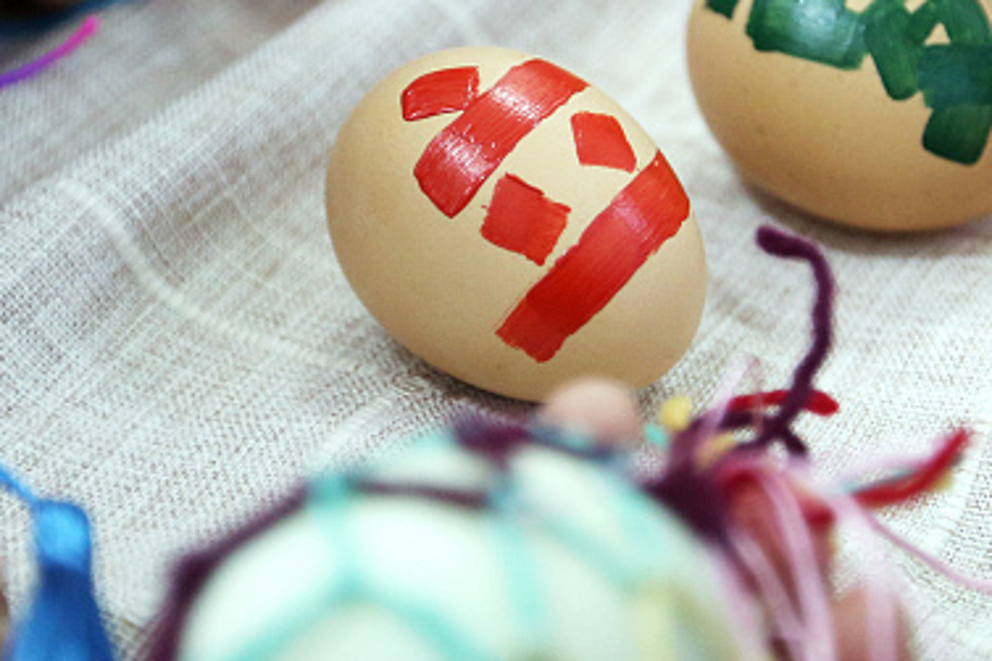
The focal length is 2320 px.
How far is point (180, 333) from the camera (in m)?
0.307
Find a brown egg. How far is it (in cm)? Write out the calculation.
Position in the image: (514, 225)
Edges: (348, 117), (688, 341)
Size in pixels = √((688 - 348)² + (341 - 117)²) = 407 px
Real size ≈ 5.0 cm
Distance from the camera = focal length × real size / size in pixels = 2320 × 5.0 / 407 = 28.5 cm
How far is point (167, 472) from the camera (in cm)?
28.6
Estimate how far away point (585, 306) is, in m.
0.277
